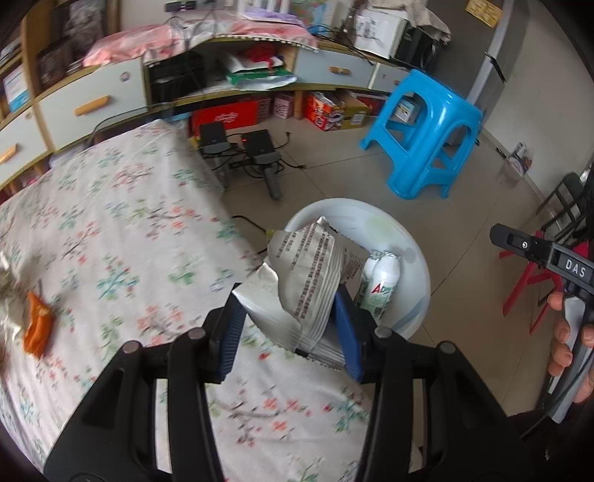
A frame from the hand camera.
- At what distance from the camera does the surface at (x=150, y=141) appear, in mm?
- 275 millimeters.
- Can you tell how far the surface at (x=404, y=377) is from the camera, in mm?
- 52 millimeters.
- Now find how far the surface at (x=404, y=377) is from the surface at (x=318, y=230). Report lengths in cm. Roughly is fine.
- 10 centimeters.
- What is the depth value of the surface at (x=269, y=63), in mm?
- 690 millimeters.
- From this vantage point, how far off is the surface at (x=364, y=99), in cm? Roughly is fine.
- 107 centimeters.
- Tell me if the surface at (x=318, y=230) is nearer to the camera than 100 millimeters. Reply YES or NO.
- NO.
